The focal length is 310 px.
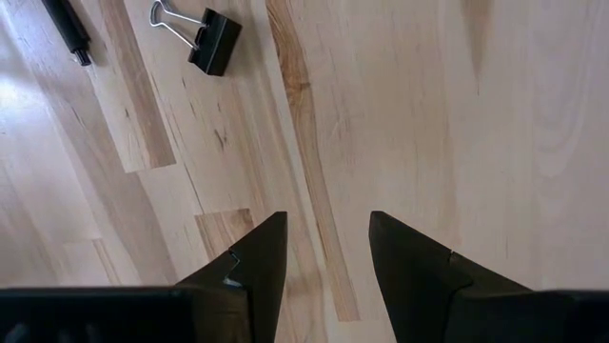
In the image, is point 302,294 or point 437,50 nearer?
point 437,50

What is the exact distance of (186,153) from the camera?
211 mm

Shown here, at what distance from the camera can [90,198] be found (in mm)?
239

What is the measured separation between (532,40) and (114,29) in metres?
0.242

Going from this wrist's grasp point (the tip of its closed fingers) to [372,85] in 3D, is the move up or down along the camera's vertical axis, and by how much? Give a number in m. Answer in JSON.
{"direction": "up", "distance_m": 0.070}

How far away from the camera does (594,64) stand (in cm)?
15.3

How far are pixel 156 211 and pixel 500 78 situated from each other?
0.786 ft

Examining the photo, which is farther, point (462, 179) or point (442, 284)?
point (462, 179)

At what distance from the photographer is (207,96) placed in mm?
197

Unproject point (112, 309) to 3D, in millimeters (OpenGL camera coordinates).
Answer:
(-21, -15, -34)

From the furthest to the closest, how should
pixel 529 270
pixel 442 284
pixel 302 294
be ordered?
pixel 302 294 > pixel 529 270 > pixel 442 284

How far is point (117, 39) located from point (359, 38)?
0.504ft

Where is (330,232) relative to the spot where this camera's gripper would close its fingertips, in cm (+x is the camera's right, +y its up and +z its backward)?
(0.6, -2.0, -9.9)

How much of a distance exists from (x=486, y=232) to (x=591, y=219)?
0.180ft

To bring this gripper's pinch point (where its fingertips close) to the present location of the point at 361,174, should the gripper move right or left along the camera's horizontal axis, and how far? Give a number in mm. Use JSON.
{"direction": "right", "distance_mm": 24}

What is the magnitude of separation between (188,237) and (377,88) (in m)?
0.171

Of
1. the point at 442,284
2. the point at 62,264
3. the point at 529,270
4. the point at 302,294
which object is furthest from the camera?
the point at 62,264

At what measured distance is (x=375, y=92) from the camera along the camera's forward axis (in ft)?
0.581

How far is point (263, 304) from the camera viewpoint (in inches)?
2.60

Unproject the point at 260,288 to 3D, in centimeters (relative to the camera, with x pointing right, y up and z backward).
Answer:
(-0.9, -2.3, -6.3)

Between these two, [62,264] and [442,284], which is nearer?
[442,284]

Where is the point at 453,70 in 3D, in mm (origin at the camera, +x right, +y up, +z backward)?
(80, 56, -166)

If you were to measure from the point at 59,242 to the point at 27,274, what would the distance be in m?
0.059

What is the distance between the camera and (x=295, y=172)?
20.1cm

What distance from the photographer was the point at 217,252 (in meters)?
0.232

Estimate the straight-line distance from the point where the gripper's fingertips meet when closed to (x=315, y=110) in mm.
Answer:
96

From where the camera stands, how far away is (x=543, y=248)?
0.606ft
